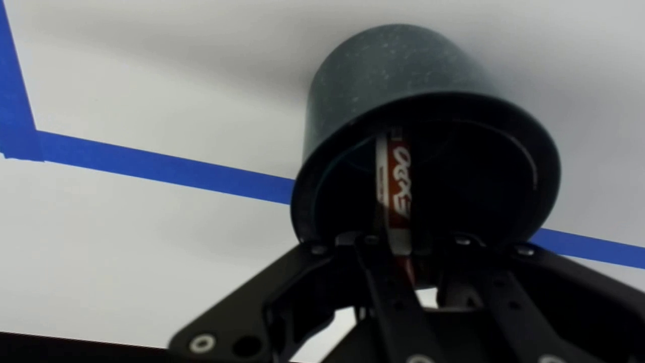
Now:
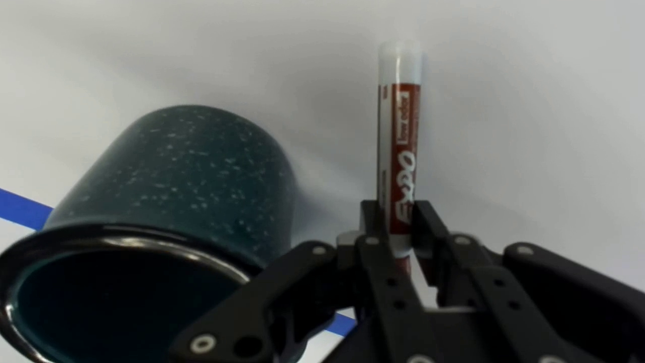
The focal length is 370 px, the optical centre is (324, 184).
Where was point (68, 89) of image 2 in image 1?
[260, 52]
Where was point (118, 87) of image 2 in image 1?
[300, 37]
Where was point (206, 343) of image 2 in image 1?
on the gripper
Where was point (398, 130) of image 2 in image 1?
moved
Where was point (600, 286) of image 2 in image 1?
on the gripper
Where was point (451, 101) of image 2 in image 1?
out of view
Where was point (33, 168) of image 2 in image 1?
[237, 137]
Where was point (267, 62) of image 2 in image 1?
out of view
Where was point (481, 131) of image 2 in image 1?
out of view
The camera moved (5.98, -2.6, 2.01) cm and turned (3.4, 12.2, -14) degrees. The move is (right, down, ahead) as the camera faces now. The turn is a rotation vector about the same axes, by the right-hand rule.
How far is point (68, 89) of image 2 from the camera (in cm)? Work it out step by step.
Same point in image 1: (260, 52)
Lens distortion: small
Corrected for the turn = (260, 52) rotated by (-3.4, -12.2, 14) degrees = (211, 48)
Disparity in x = 211 - 68 = 143 px
Pixels from centre = 211 - 324 = -113 px
Depth = (focal length · move right - pixels from centre · move ahead) / disparity = (370 · 5.98 - (-113) · 2.01) / 143 = (2212.6 - (-227.13)) / 143 = 2439.73 / 143 = 17.1 cm
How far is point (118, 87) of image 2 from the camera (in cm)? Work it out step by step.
Same point in image 1: (300, 37)
Lens distortion: small
Corrected for the turn = (300, 37) rotated by (-3.4, -12.2, 14) degrees = (255, 47)
Disparity in x = 255 - 118 = 137 px
Pixels from centre = 255 - 324 = -69 px
Depth = (focal length · move right - pixels from centre · move ahead) / disparity = (370 · 5.98 - (-69) · 2.01) / 137 = (2212.6 - (-138.69)) / 137 = 2351.29 / 137 = 17.2 cm
